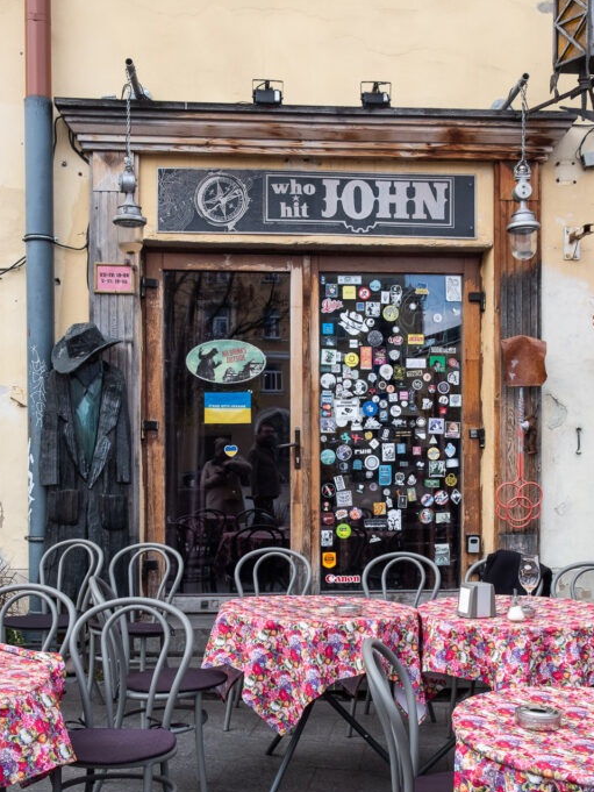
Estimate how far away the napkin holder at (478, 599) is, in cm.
399.8
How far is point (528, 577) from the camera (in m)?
4.488
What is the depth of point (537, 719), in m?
2.373
